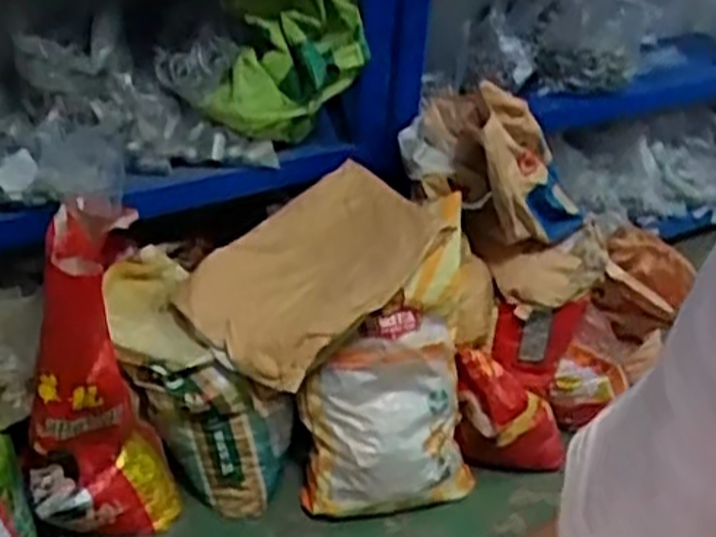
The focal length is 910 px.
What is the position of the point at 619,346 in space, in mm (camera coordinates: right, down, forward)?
(634, 190, 2246)

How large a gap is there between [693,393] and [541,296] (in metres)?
1.720

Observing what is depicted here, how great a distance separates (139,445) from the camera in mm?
1793

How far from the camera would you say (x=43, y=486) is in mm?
1653

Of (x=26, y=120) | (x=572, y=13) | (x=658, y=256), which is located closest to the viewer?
(x=26, y=120)

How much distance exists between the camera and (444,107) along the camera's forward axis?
6.457 ft

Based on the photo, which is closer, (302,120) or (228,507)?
(228,507)

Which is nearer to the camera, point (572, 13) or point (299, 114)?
point (299, 114)

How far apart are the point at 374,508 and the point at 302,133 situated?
2.756 ft

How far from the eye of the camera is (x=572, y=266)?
78.96 inches

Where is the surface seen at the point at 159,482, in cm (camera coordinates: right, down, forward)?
(-40.0, 43.1, 182.2)

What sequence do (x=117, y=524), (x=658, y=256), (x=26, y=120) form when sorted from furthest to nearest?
1. (x=658, y=256)
2. (x=26, y=120)
3. (x=117, y=524)

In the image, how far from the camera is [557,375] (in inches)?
82.51

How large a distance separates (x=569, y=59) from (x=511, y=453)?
1189mm

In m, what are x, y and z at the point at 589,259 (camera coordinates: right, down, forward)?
(0.509, -0.021, 2.028)

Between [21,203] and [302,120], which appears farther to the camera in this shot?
[302,120]

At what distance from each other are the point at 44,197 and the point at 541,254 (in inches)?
41.63

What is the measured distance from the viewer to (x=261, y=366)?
1.744 meters

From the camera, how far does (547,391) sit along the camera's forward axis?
208.7 centimetres

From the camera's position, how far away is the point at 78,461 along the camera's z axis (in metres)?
1.715

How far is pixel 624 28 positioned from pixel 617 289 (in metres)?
0.816

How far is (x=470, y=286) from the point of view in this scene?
192.7 centimetres

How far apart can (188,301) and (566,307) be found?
832 millimetres
